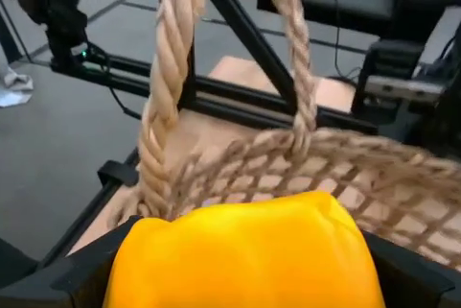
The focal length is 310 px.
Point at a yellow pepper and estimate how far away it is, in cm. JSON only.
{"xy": [246, 273], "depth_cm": 6.8}
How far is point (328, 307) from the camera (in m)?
0.066
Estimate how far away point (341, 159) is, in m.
0.217
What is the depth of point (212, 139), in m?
0.468
